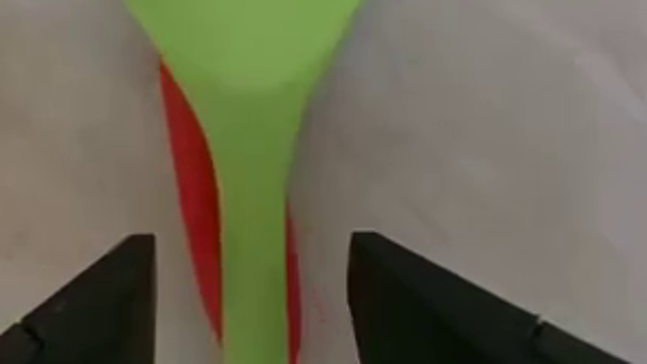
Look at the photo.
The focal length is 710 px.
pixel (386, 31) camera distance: 0.13 meters
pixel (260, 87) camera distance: 0.11 meters
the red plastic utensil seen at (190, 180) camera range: 0.11 meters
